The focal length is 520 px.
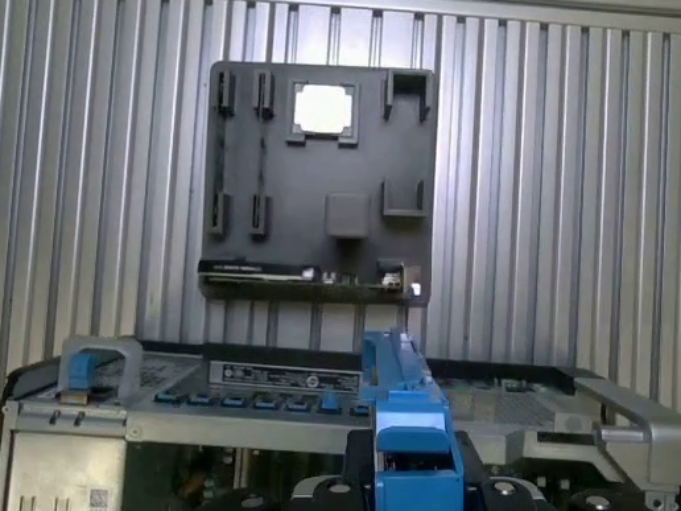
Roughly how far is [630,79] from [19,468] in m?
0.569

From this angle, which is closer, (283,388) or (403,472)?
(403,472)

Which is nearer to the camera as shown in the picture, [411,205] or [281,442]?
[281,442]

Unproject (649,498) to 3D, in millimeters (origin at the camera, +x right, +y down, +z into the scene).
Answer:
(186, 146, 303)

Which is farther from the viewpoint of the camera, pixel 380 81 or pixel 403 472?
pixel 380 81

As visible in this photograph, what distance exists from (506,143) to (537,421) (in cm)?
25.7

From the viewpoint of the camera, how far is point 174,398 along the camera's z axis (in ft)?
1.074

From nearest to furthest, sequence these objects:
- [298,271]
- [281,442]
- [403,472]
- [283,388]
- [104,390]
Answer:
[403,472]
[281,442]
[104,390]
[298,271]
[283,388]

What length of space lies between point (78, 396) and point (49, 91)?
310mm

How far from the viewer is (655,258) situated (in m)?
0.466

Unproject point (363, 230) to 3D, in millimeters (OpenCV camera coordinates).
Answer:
(15, -16, 332)

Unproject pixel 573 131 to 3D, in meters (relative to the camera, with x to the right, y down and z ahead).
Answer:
(0.218, -0.116, 0.471)

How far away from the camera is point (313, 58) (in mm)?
477

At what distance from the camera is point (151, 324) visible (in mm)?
474

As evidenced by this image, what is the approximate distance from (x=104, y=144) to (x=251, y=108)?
13.8 centimetres

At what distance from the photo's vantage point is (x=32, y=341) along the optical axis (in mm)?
478

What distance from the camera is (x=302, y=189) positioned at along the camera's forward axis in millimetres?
466

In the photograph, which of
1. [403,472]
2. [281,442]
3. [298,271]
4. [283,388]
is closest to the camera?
[403,472]

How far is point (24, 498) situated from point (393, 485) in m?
0.302

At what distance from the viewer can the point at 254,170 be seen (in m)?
0.467

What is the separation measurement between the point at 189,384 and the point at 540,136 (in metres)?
0.374

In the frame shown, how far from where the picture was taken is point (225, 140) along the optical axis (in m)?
0.468

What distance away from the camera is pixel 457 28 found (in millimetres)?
480
